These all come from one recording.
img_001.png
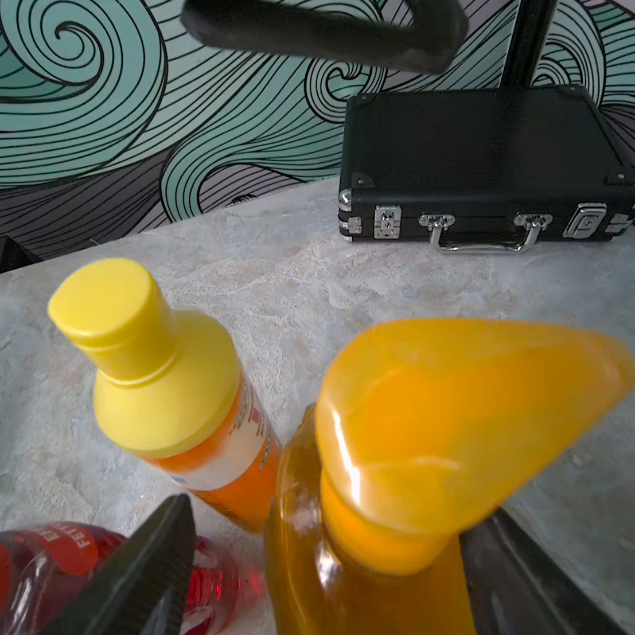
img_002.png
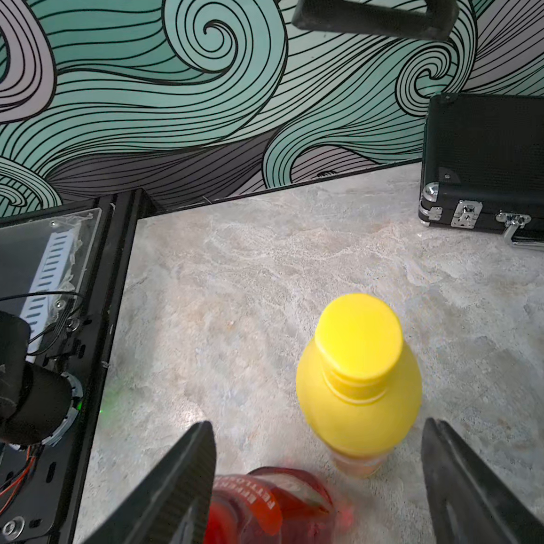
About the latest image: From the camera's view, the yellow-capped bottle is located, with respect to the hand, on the right.
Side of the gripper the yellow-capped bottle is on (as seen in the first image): left
